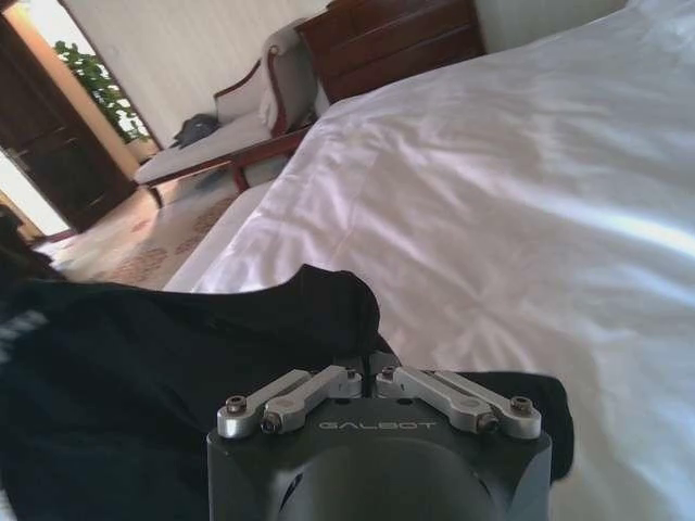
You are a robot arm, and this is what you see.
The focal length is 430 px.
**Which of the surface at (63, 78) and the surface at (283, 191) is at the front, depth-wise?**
surface at (283, 191)

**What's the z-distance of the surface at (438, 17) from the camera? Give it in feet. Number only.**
8.8

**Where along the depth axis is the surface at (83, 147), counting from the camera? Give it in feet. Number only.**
15.2

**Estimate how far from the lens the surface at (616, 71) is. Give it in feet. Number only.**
3.1

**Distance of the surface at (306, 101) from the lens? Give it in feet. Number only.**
11.0

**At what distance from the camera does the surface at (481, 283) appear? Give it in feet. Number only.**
2.0

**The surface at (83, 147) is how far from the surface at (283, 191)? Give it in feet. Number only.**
14.7

